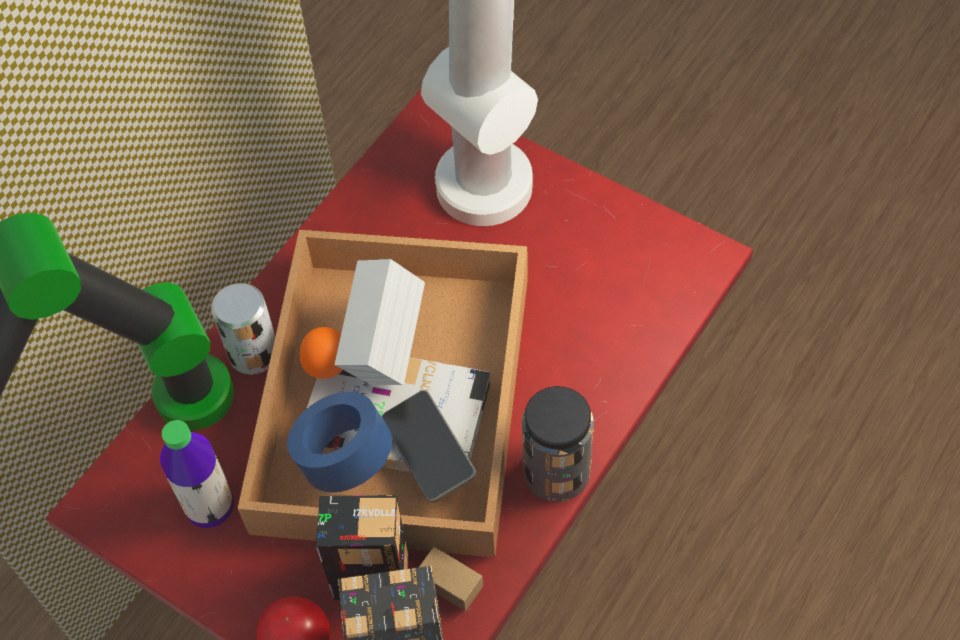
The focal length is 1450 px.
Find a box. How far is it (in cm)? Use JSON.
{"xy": [390, 606], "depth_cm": 151.6}
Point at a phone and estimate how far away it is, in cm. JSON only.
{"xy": [428, 446], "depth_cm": 175.2}
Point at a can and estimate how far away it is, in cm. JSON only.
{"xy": [244, 327], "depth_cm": 177.4}
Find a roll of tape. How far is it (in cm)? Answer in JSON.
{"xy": [330, 425], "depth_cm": 176.2}
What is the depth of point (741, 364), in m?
2.829
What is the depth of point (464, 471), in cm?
172.3
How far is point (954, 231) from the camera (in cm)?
297.5
